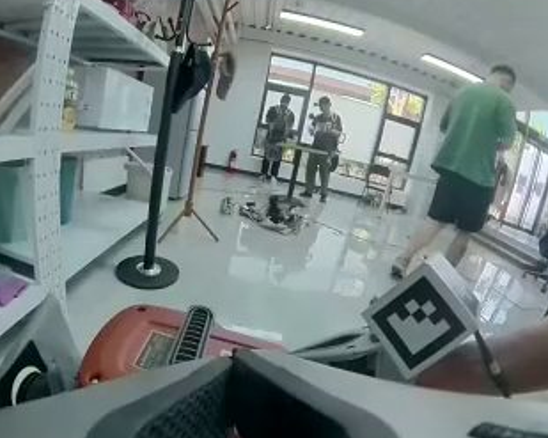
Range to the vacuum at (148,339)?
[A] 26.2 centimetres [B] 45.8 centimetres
A
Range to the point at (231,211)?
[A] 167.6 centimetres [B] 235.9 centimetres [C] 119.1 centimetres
B
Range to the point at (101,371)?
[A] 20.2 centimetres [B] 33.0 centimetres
A
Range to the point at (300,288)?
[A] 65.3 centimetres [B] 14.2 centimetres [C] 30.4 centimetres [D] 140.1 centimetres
D
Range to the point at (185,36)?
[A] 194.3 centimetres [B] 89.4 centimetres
B
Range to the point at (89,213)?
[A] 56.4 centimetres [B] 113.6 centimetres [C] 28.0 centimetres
B
